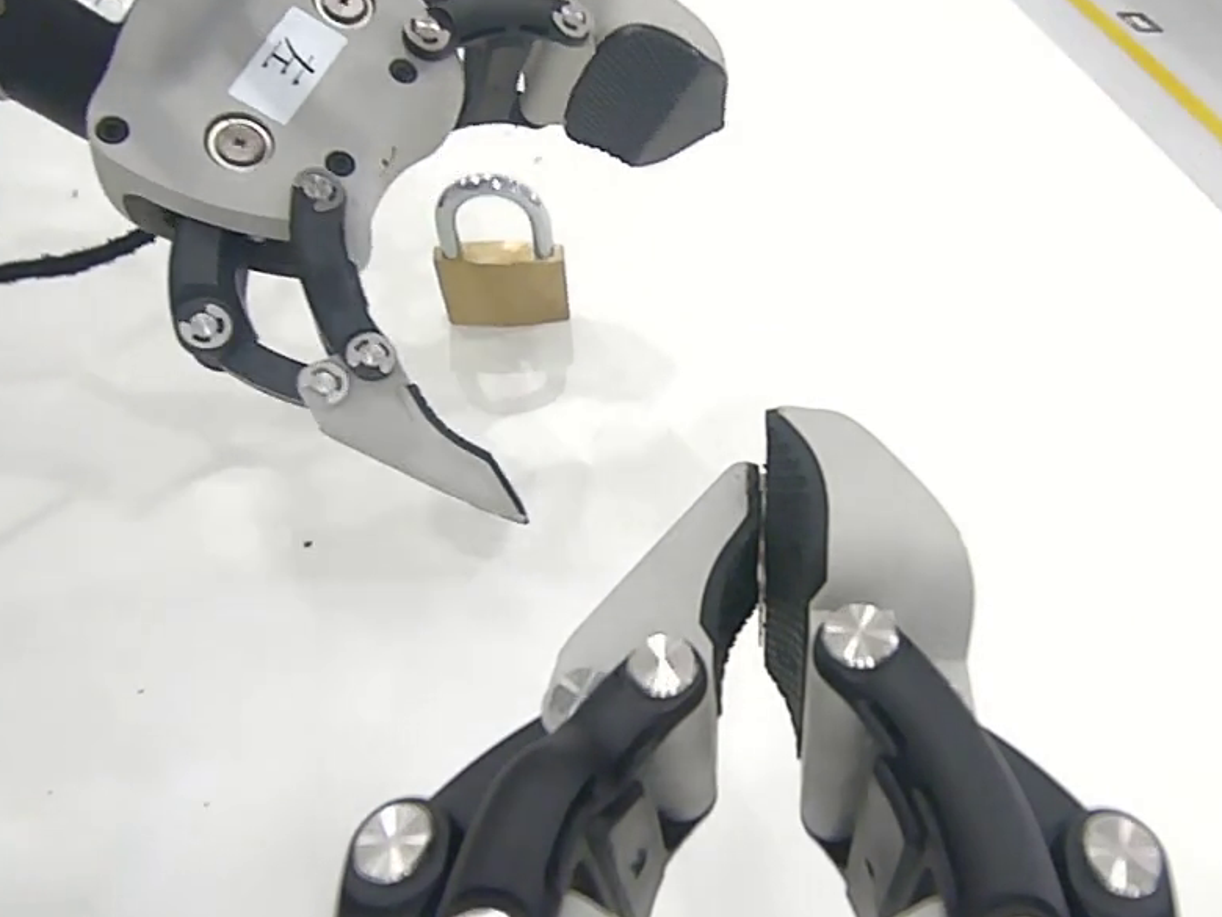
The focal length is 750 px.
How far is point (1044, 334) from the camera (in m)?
0.32
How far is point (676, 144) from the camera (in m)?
0.22
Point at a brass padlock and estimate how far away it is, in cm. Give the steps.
Pixel: (505, 281)
Edges: (489, 176), (506, 327)
Span in the image = sqrt((506 - 489)**2 + (327 - 176)**2) = 152 px
Actual span ~ 5.7 cm
Depth = focal length * actual span / span in the image = 750 * 5.7 / 152 = 28.1 cm
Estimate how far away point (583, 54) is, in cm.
18.4
